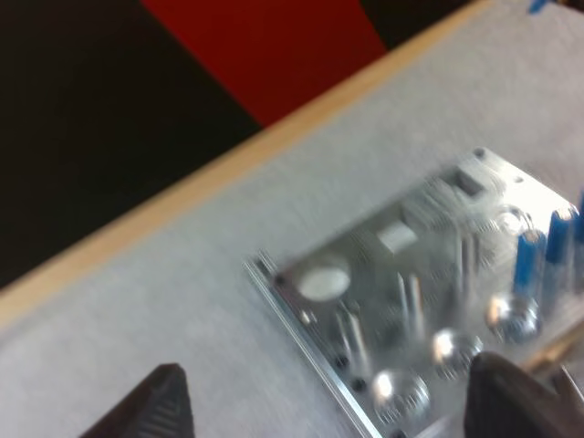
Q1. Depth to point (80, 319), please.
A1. about 58 cm

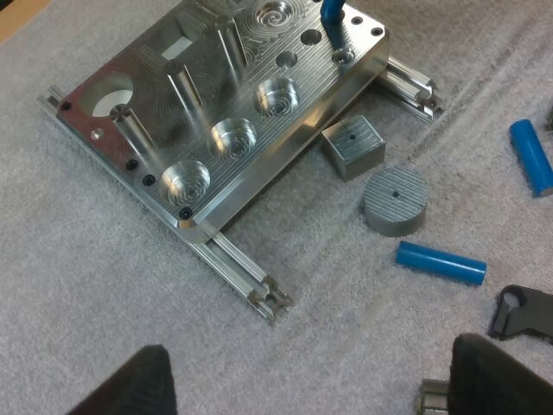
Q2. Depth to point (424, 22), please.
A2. about 52 cm

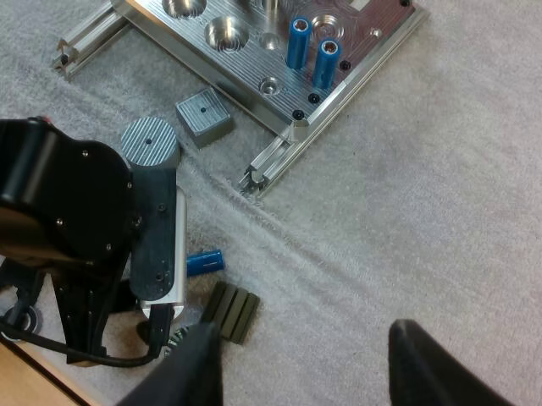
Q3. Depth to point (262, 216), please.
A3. about 48 cm

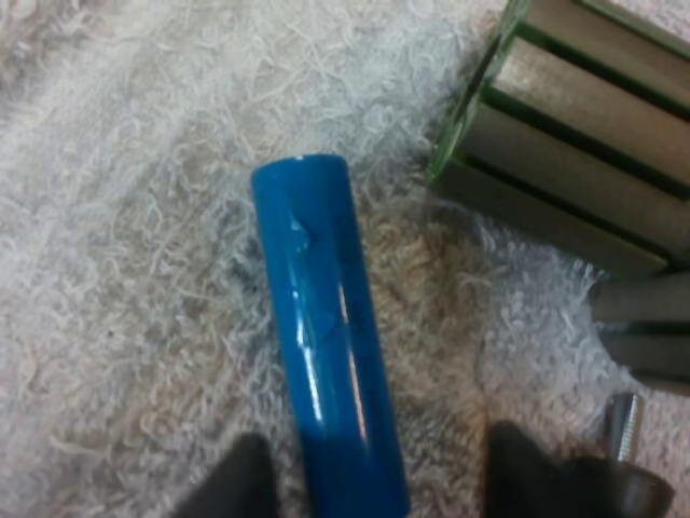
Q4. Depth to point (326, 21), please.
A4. about 13 cm

